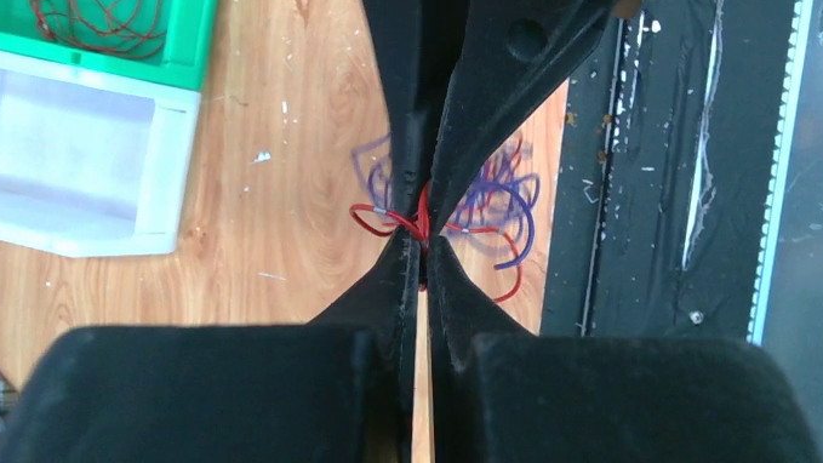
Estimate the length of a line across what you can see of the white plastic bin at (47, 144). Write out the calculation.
Real size ≈ 11.9 cm
Opposite edges: (17, 242), (55, 63)
Size in pixels = √((55 - 17)² + (242 - 63)²) = 183 px
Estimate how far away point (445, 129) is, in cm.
12.0
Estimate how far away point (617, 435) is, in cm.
3.1
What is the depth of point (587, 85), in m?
0.40
